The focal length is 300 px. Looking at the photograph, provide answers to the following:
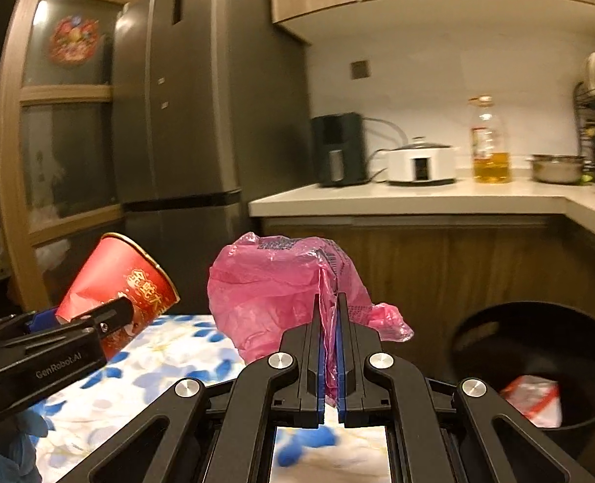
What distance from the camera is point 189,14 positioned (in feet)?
2.501

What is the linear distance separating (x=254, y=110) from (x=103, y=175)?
34.08 inches

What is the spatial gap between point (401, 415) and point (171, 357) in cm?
43.9

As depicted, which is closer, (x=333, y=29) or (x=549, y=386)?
(x=549, y=386)

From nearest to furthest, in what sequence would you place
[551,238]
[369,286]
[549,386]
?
[549,386]
[551,238]
[369,286]

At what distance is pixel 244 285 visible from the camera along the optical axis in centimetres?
14.5

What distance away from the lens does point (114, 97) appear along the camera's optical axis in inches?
41.90

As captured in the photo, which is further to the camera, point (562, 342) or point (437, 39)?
point (437, 39)

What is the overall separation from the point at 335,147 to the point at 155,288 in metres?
1.032

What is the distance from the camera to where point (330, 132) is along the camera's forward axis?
1.125 m

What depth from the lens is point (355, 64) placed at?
1.208 m

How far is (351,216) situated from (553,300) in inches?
27.03

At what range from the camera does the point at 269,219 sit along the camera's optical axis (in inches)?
39.00

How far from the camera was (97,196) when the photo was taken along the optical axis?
1212 mm

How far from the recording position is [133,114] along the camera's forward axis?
1007 millimetres

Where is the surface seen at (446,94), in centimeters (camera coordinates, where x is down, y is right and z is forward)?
(-64.2, 63.4, 106.7)

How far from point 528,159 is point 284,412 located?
138.2 centimetres

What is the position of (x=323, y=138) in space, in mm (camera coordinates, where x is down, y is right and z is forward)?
(-409, 99, 1134)

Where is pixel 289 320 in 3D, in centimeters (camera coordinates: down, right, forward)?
(3.7, -0.4, 13.5)

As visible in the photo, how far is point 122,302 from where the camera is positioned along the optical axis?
0.167 meters

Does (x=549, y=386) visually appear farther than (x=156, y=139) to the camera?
No

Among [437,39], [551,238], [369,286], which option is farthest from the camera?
[437,39]

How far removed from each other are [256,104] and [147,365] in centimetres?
90.2
